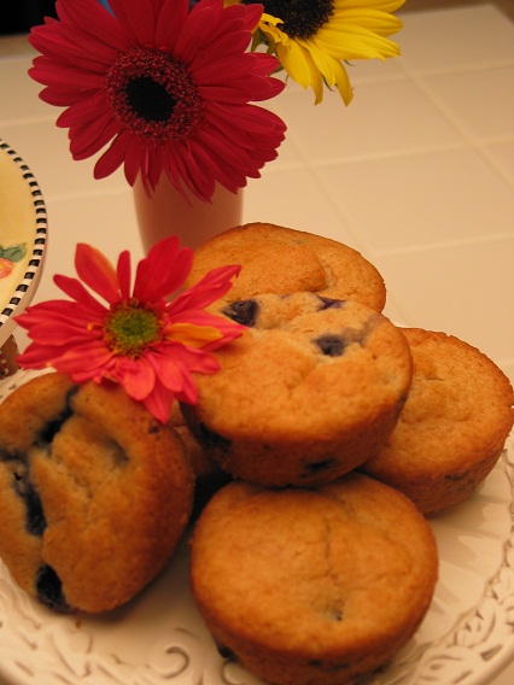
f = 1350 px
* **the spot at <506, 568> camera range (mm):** 437
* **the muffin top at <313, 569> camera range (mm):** 405
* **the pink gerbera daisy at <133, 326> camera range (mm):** 416
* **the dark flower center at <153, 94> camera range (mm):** 464
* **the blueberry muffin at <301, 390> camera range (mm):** 417
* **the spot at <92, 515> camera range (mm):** 409
